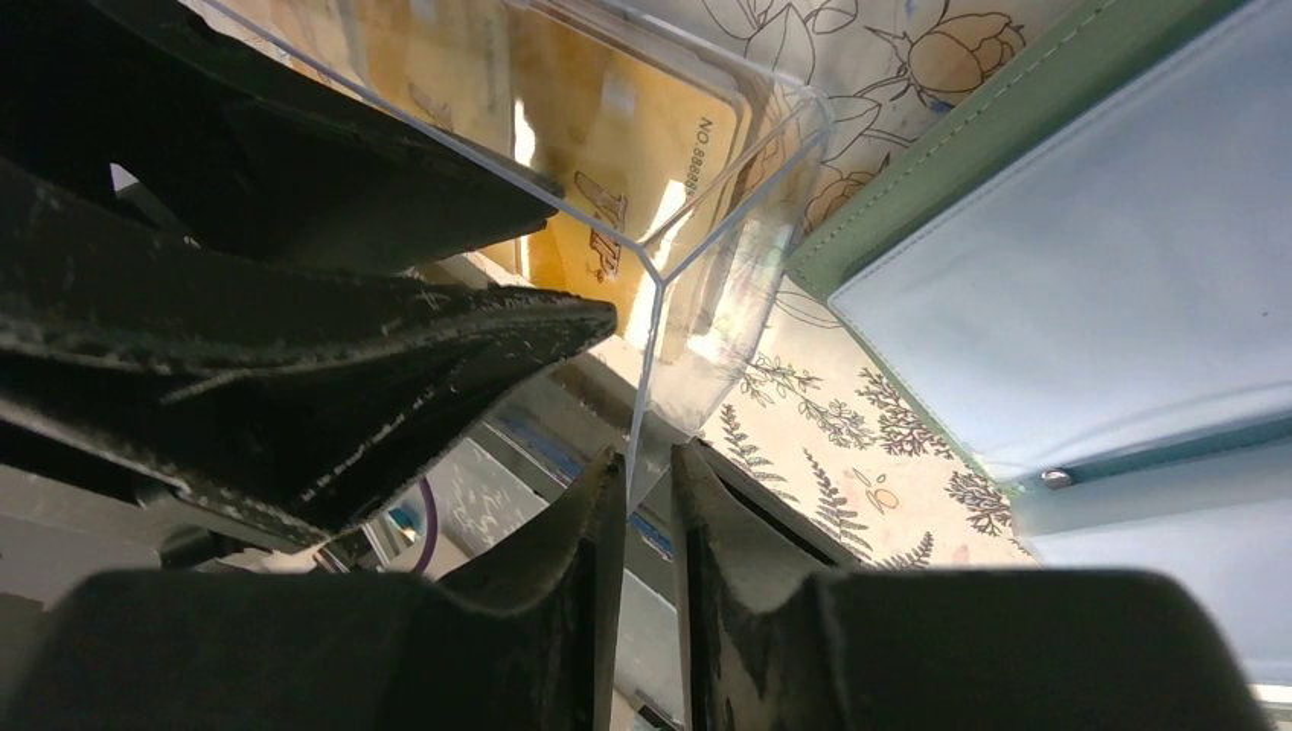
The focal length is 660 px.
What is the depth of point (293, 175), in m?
0.131
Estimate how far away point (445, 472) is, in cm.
48.1
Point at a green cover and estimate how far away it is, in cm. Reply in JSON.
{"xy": [1109, 38], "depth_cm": 9.8}
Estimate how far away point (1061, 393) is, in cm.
14.0
